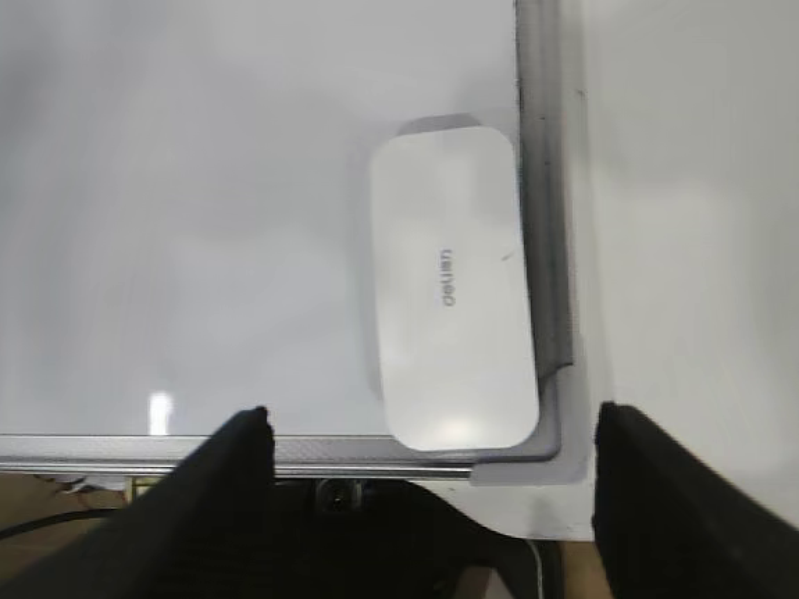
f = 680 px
**Question:** The gripper must shift which way to line up with the eraser at pixel [452, 289], left or right? Use a full sentence.
**Answer:** With respect to the fingers, the eraser at pixel [452, 289] is located on the right.

**Question:** Along the line the hand is pointing, how far ahead of the fingertips does the eraser at pixel [452, 289] lie? Use a full sentence.
**Answer:** Only counting the approach direction, the eraser at pixel [452, 289] is forward of the fingertip plane by 6.1 inches.

